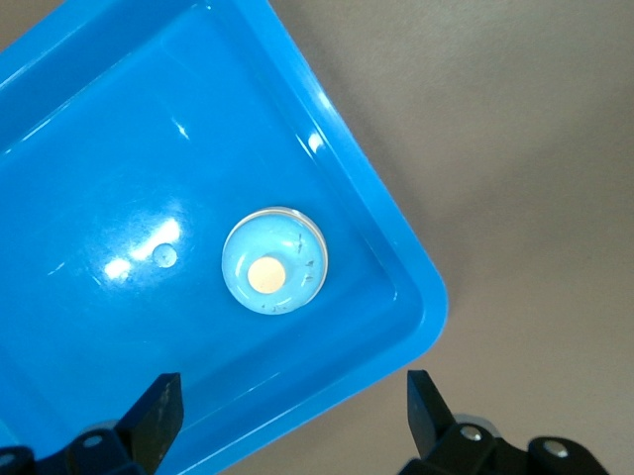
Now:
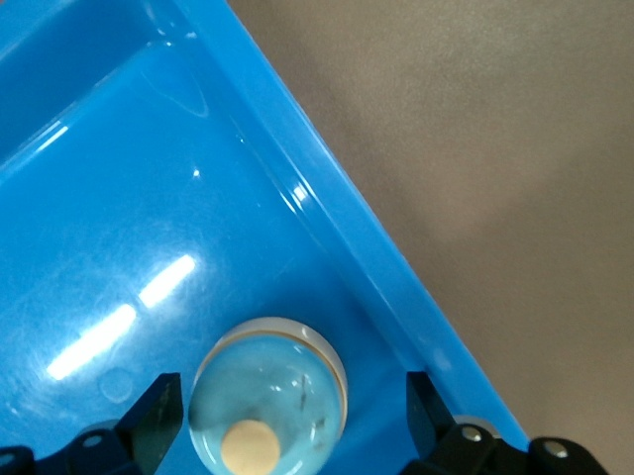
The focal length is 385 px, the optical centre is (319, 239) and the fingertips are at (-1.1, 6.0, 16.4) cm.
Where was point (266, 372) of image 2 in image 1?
[276, 231]
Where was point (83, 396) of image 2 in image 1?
[141, 263]
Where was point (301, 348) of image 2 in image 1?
[298, 221]
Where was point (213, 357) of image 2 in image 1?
[241, 225]
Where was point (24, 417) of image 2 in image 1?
[97, 278]
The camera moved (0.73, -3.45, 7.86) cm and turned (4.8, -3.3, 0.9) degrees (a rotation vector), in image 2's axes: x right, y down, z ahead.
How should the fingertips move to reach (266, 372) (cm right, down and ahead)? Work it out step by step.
Match in image 1: (276, 231)
Lens distortion: small
With the camera's turn undone = (276, 231) rotated by (-4.8, 3.3, -0.9) degrees = (298, 264)
Shift in y = 264 - 372 = -108 px
Pixels from centre = 264 - 239 = 25 px
Depth = (focal length * move down - pixels from centre * move ahead) / shift = (385 * (-3.45) - 25 * 7.86) / (-108) = (-1328.25 - 196.5) / (-108) = -1524.75 / (-108) = 14.1 cm
Right of the camera = (x - centre x) * depth / focal length = (266 - 319) * 14.1 / 385 = -1.9 cm
Down from the camera = (y - centre y) * depth / focal length = (372 - 239) * 14.1 / 385 = 4.9 cm
Offset = (right, down, depth) - fingertips = (-1.9, 4.9, 14.1) - (-1.1, 6.0, 16.4) = (-0.8, -1.1, -2.3) cm
Is that point where the fingertips would close? maybe
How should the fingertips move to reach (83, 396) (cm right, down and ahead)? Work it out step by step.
Match in image 1: (141, 263)
Lens distortion: small
With the camera's turn undone = (141, 263) rotated by (-4.8, 3.3, -0.9) degrees = (166, 297)
Shift in y = 297 - 396 = -99 px
Pixels from centre = 297 - 239 = 58 px
Depth = (focal length * move down - pixels from centre * move ahead) / shift = (385 * (-3.45) - 58 * 7.86) / (-99) = (-1328.25 - 455.88) / (-99) = -1784.13 / (-99) = 18.0 cm
Right of the camera ~ -11.1 cm
Down from the camera ~ 7.5 cm
Offset = (right, down, depth) - fingertips = (-11.1, 7.5, 18.0) - (-1.1, 6.0, 16.4) = (-10.0, 1.5, 1.6) cm
Is that point where the fingertips would close? no
